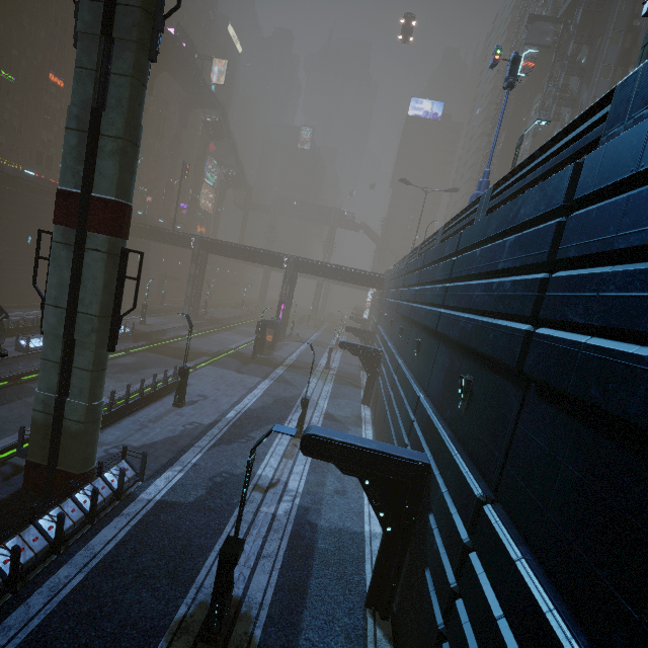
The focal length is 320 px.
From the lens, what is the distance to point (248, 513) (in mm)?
12344

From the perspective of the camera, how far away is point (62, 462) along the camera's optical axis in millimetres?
10844

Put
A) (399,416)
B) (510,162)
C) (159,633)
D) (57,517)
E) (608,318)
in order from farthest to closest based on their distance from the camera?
(510,162) > (399,416) > (57,517) > (159,633) > (608,318)

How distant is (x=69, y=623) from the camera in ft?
25.2

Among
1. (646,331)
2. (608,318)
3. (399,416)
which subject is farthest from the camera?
(399,416)

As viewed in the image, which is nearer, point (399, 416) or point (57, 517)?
point (57, 517)

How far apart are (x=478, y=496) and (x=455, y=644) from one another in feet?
8.03

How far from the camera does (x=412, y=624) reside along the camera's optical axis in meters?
8.19

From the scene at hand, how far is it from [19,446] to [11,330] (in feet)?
60.0

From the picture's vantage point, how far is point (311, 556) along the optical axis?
11.0 meters

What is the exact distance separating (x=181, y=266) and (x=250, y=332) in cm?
2480

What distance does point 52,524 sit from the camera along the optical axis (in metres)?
9.51

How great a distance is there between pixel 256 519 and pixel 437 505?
7432 mm

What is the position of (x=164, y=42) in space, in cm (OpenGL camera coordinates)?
(-2292, 4052, -4656)

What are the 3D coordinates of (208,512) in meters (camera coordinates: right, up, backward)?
(-4.28, -6.97, -11.96)

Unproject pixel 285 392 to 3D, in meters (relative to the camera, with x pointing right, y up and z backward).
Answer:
(-3.16, -5.53, -26.23)

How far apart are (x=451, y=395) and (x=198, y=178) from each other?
7933 cm

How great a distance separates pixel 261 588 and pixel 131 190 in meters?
12.7

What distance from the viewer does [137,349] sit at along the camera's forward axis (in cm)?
3166

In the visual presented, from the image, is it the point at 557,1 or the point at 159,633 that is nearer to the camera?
the point at 159,633

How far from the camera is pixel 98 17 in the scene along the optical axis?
9336 millimetres

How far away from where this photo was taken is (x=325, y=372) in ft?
115

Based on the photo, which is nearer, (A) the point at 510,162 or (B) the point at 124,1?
(B) the point at 124,1
